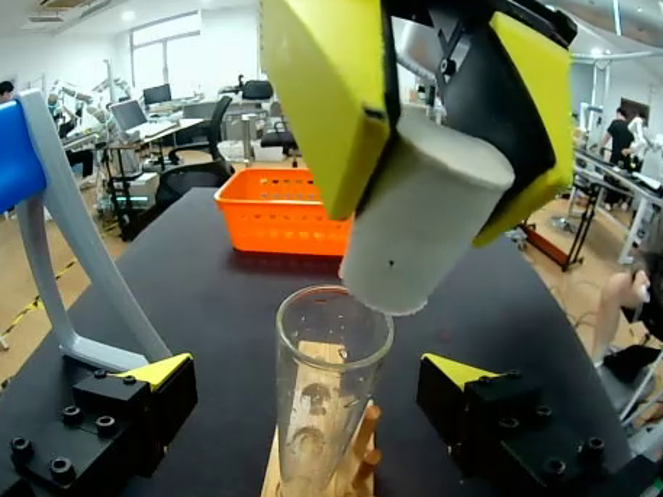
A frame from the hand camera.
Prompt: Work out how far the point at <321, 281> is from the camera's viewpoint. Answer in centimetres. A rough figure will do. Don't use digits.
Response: Forty centimetres

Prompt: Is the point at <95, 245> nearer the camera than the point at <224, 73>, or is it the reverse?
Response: The point at <95, 245>

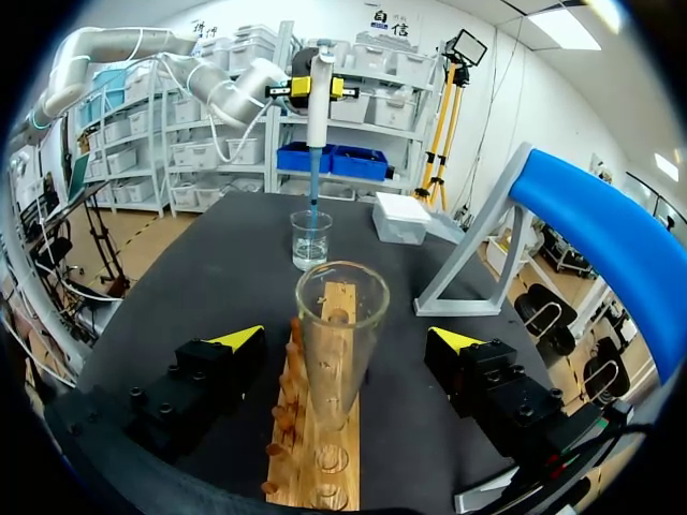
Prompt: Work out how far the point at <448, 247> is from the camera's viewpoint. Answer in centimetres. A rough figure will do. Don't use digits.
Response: Fifty centimetres

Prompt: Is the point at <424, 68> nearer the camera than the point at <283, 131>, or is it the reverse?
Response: The point at <424, 68>

